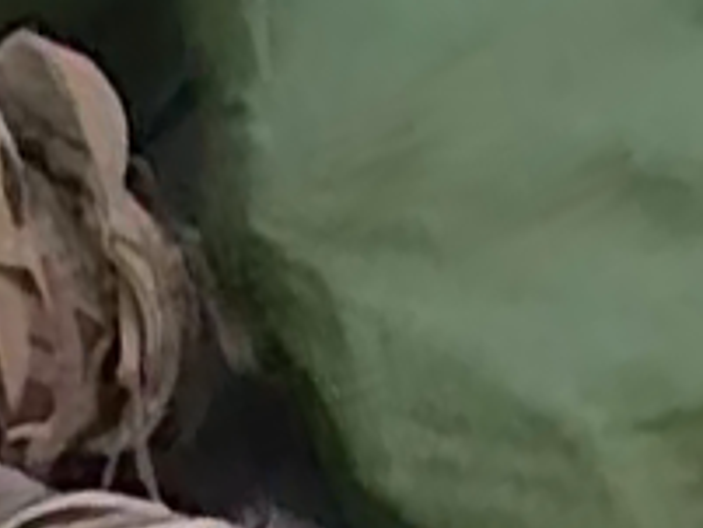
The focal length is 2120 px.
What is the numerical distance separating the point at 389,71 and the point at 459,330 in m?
0.13

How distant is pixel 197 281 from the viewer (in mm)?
1108

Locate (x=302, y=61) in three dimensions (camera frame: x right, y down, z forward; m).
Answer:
(-0.024, -0.098, 1.019)

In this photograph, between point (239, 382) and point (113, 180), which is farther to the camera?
point (239, 382)

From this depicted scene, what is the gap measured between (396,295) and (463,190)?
60 mm

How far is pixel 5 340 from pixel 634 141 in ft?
1.06

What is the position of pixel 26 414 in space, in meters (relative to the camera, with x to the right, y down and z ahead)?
(-0.152, 0.070, 0.981)

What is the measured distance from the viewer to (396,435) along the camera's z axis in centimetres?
101.8

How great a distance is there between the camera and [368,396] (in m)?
1.02

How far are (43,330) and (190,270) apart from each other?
16.5 cm

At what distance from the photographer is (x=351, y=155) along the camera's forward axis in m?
1.02

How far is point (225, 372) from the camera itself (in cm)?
114.3

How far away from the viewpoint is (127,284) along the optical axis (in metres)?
0.97

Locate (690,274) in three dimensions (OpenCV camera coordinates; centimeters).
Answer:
(16.1, 0.5, 102.1)

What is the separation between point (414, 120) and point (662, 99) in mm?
129

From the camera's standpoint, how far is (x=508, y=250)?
1027 mm

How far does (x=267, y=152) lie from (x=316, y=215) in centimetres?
3.9

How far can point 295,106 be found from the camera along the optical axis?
1.02 m

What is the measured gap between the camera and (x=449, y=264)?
1.03m

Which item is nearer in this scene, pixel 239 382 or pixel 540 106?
pixel 540 106
